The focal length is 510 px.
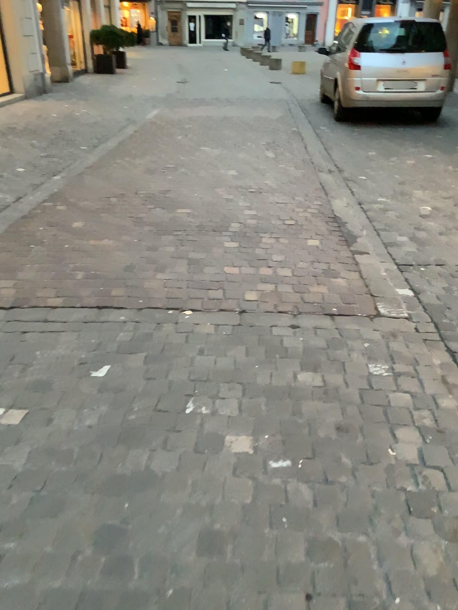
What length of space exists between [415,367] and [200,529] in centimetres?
128

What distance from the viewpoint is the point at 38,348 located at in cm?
240

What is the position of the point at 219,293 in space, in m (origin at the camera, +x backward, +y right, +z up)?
(-2.92, -0.05, 0.03)

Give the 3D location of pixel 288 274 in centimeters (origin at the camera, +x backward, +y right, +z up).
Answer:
(-319, 38, 15)

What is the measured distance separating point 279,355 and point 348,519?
93 centimetres

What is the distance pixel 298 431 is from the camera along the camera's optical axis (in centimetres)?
188

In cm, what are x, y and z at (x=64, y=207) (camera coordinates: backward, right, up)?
(-460, -148, 83)

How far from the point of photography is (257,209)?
4.38 meters

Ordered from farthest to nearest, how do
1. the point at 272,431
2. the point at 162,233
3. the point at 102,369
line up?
the point at 162,233 → the point at 102,369 → the point at 272,431

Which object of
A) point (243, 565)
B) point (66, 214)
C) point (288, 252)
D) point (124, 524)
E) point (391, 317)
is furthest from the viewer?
point (66, 214)

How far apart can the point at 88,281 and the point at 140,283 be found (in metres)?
0.33

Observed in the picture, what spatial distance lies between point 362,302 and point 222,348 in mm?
939

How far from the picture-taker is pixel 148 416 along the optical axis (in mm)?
1939

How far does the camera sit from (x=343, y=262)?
338 centimetres

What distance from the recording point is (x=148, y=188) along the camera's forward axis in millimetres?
4973

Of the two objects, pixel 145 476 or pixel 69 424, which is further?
pixel 69 424

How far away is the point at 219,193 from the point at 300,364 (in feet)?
9.38

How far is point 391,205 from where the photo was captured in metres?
4.60

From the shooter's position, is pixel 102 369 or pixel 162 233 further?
pixel 162 233

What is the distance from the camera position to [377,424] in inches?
76.0

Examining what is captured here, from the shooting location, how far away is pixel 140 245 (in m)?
3.61

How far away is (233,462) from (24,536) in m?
0.68

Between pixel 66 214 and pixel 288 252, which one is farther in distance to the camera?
pixel 66 214
